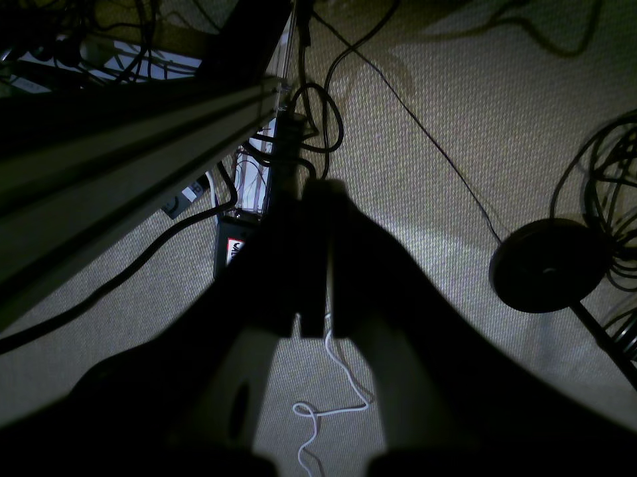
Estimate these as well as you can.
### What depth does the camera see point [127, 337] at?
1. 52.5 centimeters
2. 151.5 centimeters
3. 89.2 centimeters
3

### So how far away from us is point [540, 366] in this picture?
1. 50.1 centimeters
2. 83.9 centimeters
2

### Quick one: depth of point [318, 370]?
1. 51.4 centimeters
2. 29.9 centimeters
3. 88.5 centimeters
3

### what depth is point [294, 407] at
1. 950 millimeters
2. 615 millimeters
1

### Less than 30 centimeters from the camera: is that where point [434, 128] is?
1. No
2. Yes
1

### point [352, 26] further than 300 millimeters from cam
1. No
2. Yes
2

